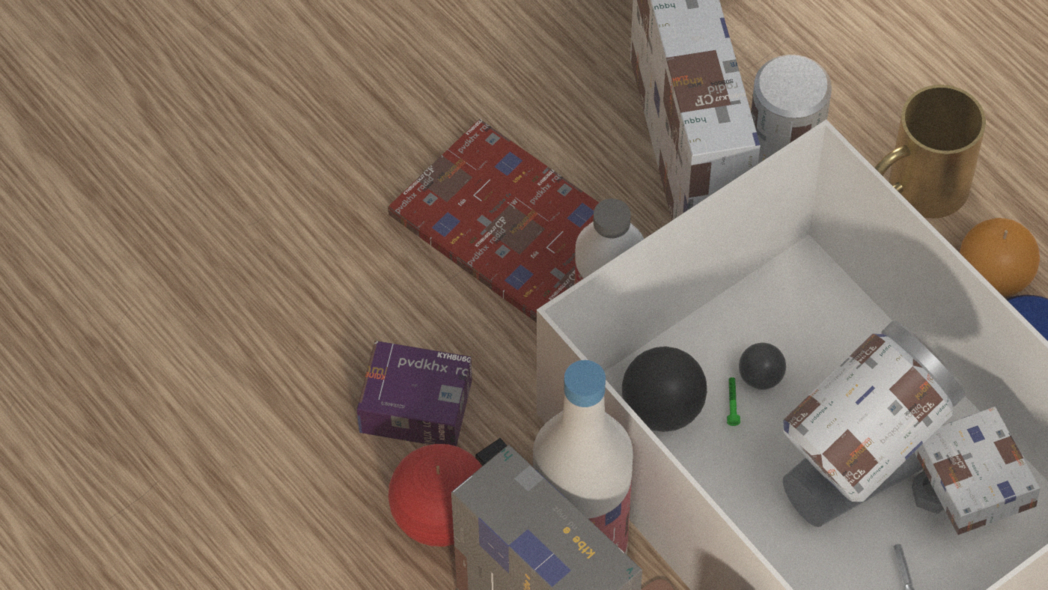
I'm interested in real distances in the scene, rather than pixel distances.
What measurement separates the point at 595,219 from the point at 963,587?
0.421 m

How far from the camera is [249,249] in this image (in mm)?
2427

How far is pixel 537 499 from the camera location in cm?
208.1

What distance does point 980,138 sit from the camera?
236.2 cm

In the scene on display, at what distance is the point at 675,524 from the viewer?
2198 mm

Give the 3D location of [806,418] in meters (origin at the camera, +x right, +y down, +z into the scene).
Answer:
(0.220, 0.096, 2.168)

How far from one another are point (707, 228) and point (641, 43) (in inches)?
9.47

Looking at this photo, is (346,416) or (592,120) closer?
(346,416)

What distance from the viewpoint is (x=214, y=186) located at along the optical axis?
2461 millimetres

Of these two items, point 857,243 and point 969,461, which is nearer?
point 969,461

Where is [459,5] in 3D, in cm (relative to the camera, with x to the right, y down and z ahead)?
(-5.9, -26.7, 256.3)

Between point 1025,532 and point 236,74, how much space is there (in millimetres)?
817

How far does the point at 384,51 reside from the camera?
2.537 metres

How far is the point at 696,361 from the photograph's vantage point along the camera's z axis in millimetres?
2306

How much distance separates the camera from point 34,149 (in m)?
2.483

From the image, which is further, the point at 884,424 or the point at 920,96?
the point at 920,96

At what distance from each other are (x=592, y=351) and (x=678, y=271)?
98 mm
